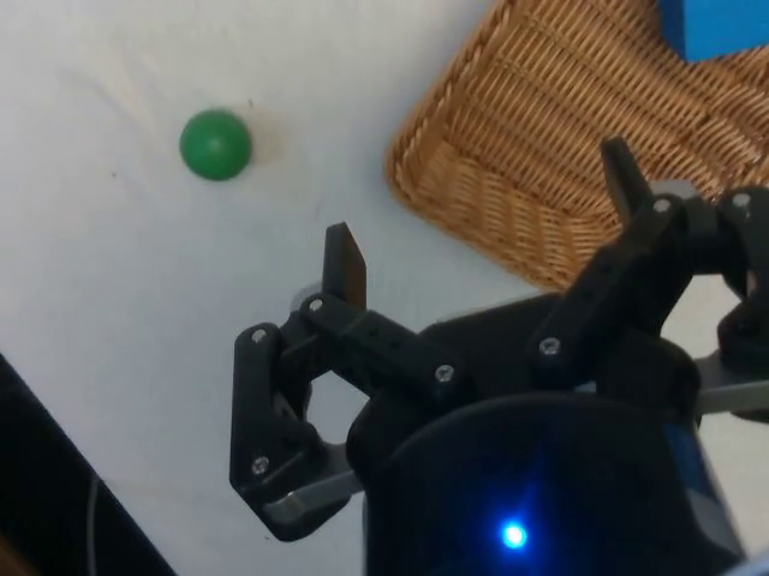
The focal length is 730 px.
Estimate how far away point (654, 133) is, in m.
0.448
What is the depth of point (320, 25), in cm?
43.4
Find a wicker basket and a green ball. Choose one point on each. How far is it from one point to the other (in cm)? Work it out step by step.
Wicker basket: pixel (541, 144), depth ≈ 45.2 cm
Green ball: pixel (218, 144), depth ≈ 44.2 cm
Offset across the image ≈ 19.7 cm
Depth offset = 45.2 - 44.2 = 1.0 cm
Straight-line distance = sqrt(offset across the image^2 + depth offset^2) = sqrt(19.7^2 + 1.0^2) = 19.7 cm
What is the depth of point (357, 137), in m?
0.475
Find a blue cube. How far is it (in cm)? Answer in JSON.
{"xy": [715, 24], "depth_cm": 35.6}
